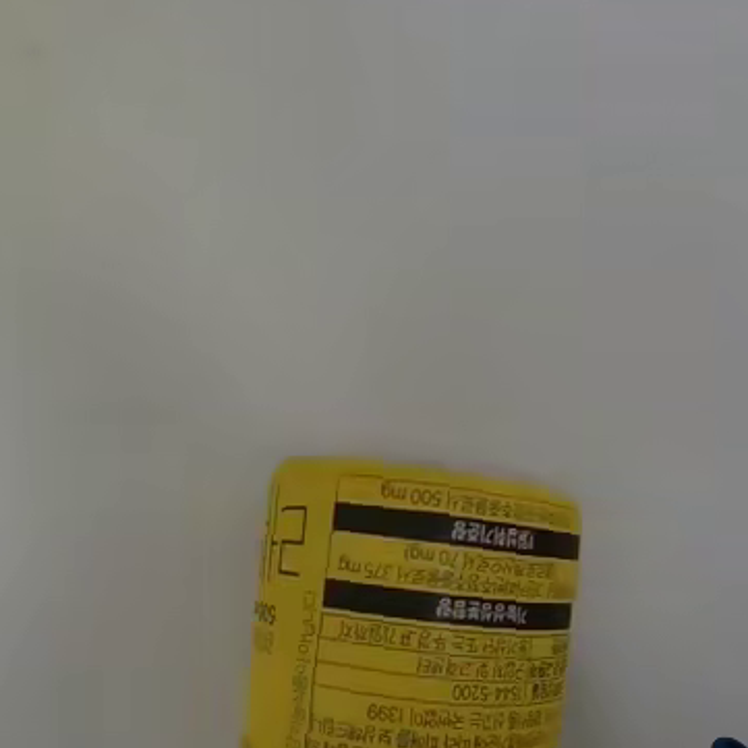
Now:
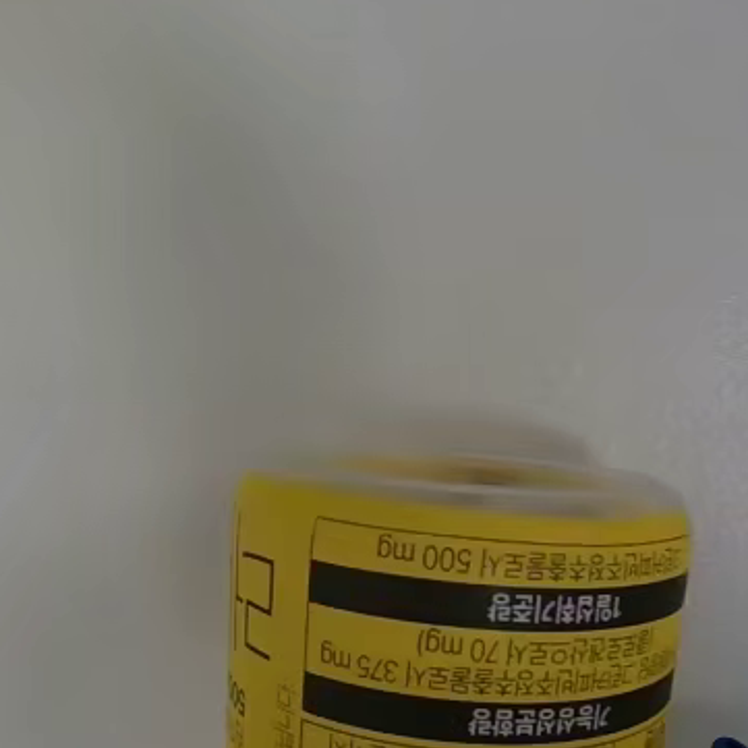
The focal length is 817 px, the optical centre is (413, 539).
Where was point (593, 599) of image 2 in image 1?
[517, 532]
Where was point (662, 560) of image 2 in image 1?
[560, 518]
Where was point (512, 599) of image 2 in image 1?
[467, 525]
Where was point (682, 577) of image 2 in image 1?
[575, 538]
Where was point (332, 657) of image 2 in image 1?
[347, 565]
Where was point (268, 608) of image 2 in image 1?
[300, 539]
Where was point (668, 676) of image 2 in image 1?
[567, 605]
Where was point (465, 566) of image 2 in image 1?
[437, 502]
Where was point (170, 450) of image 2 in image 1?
[200, 474]
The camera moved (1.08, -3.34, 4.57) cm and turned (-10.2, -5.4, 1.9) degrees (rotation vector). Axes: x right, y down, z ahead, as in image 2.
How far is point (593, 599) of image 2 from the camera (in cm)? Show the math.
Match in image 1: (517, 532)
Lens distortion: small
With the camera's turn undone = (517, 532) rotated by (10.2, 5.4, -1.9) degrees = (596, 378)
Disparity in y = 378 - 599 = -221 px
Pixels from centre = 378 - 539 = -161 px
Depth = (focal length * move down - pixels from centre * move ahead) / disparity = (817 * (-3.34) - (-161) * 4.57) / (-221) = (-2728.78 - (-735.77)) / (-221) = -1993.01 / (-221) = 9.0 cm
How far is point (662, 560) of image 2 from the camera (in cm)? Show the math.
Match in image 1: (560, 518)
Lens distortion: small
With the camera's turn undone = (560, 518) rotated by (10.2, 5.4, -1.9) degrees = (642, 362)
Disparity in y = 362 - 560 = -198 px
Pixels from centre = 362 - 539 = -177 px
Depth = (focal length * move down - pixels from centre * move ahead) / disparity = (817 * (-3.34) - (-177) * 4.57) / (-198) = (-2728.78 - (-808.89)) / (-198) = -1919.89 / (-198) = 9.7 cm
